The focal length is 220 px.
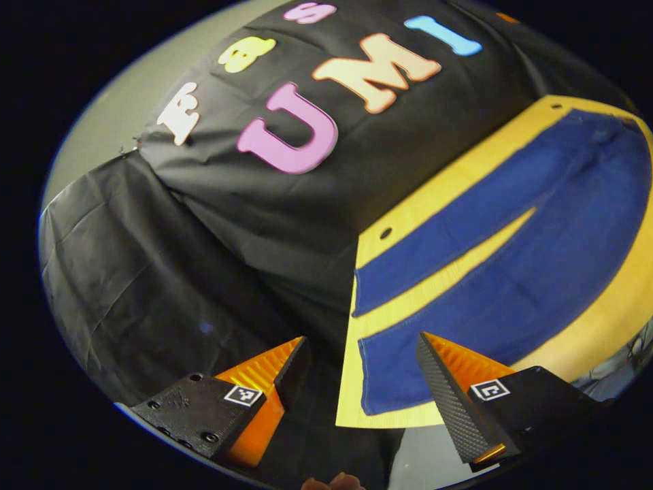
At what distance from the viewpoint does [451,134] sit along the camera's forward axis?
1.660 ft

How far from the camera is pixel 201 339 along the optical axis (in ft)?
1.792

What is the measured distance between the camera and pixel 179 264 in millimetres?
647

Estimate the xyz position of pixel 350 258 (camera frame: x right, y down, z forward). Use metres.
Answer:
(0.101, 0.067, 0.910)

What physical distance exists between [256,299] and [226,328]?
200mm

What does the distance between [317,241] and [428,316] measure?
612mm

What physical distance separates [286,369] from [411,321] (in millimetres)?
320

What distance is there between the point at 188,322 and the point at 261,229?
0.488 meters

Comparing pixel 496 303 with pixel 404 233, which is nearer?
pixel 496 303

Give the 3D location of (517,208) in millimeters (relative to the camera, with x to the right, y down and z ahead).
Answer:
(366, -85, 297)

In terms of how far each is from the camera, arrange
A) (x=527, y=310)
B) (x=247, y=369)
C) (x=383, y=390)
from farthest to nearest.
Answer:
(x=383, y=390) > (x=527, y=310) > (x=247, y=369)

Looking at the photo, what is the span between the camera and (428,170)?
63.7 centimetres

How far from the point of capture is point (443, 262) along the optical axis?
0.396 m

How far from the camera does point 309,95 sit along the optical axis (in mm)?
499

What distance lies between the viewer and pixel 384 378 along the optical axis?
29.4cm

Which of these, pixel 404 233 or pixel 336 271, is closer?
pixel 404 233

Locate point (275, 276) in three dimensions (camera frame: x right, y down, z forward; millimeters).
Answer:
(-223, 153, 919)

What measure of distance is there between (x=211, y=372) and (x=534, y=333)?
30.35 inches

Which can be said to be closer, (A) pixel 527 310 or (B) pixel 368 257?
(A) pixel 527 310

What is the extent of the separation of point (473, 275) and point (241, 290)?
2.472ft

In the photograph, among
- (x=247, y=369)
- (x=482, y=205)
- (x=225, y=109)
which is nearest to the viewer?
(x=247, y=369)

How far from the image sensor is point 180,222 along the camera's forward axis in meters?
0.729

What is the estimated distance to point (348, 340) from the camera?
18.29 inches
